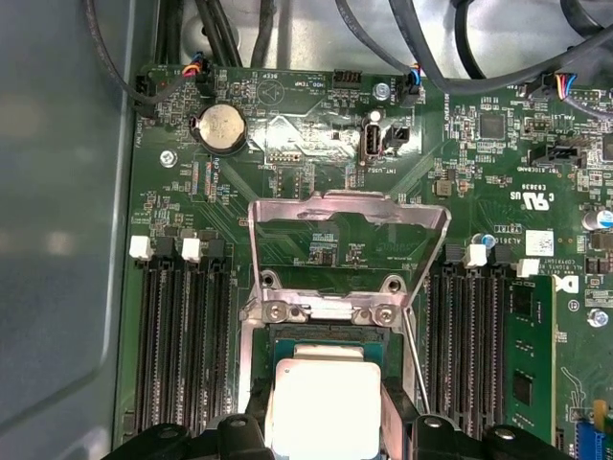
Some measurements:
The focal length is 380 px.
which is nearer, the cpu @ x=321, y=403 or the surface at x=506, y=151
The cpu @ x=321, y=403.
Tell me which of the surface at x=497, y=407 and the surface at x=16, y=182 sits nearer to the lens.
The surface at x=16, y=182.
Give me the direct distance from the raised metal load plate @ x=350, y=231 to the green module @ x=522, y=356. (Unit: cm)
8.6cm.
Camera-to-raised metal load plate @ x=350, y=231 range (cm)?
16.9cm.
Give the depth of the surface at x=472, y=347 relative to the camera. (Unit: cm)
16.3cm.
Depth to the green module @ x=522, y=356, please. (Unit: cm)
15.1cm.
